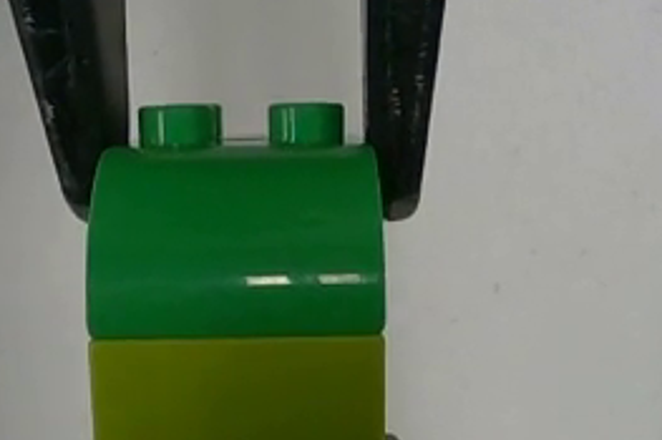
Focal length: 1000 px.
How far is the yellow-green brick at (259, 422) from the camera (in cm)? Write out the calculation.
Physical size ≈ 3.2 cm
Edges: (94, 422), (383, 422)
Size in pixels = 383 − 94 = 289 px
Distance = focal length × physical size ÷ size in pixels = 1000 × 3.2 ÷ 289 = 11.1 cm
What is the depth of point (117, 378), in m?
0.11
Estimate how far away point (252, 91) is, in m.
0.45
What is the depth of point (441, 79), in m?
0.42
